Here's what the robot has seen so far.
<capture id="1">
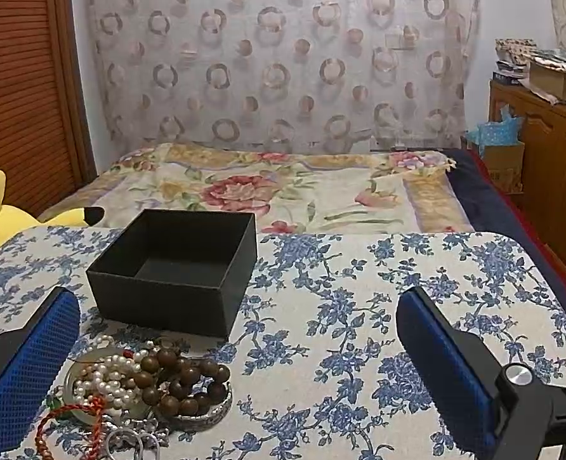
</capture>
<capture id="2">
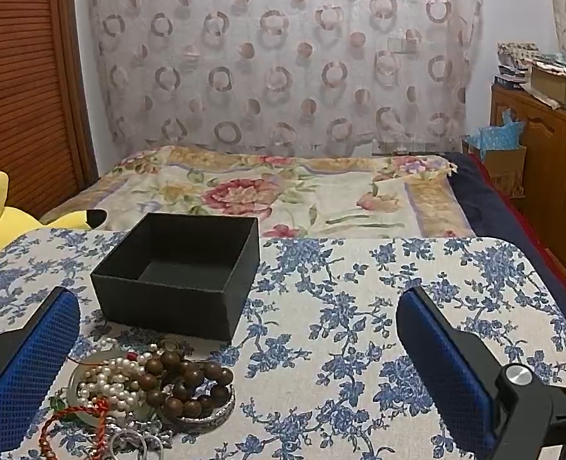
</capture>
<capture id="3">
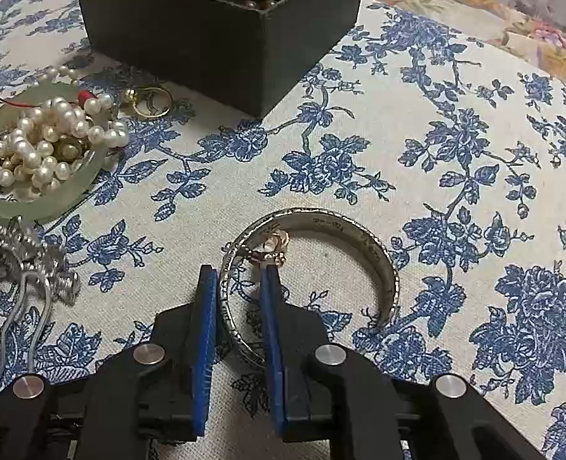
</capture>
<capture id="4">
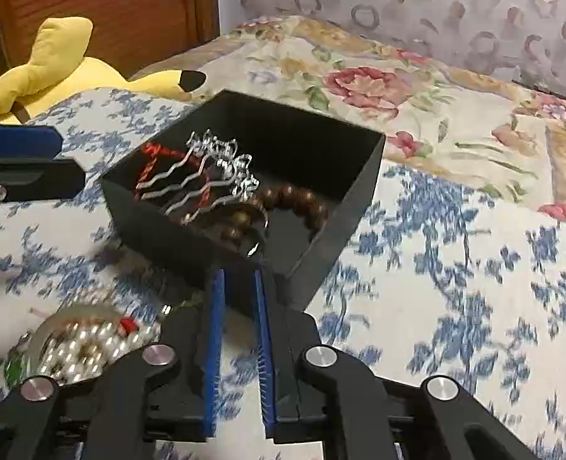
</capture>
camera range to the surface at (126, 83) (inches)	26.1
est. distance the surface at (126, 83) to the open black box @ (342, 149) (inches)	22.5
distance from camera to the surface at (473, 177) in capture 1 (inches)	50.3
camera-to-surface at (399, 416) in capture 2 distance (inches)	10.0
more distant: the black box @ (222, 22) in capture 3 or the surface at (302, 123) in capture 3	surface at (302, 123) in capture 3
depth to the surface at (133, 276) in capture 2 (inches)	15.7
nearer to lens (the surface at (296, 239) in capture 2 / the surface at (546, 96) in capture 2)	surface at (296, 239) in capture 2
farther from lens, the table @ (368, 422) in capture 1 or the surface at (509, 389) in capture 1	table @ (368, 422) in capture 1
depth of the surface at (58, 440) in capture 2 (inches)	8.8
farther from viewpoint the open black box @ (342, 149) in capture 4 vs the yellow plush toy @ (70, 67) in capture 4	yellow plush toy
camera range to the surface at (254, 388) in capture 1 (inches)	11.0
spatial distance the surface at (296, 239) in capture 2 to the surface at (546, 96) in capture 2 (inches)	67.0
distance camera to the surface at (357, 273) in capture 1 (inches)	15.9
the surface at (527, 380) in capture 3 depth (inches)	4.7
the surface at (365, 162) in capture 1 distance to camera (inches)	57.8
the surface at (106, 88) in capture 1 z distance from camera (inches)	85.3
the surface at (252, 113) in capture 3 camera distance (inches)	7.0
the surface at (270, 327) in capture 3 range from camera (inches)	3.8
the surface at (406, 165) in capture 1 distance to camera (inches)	55.6
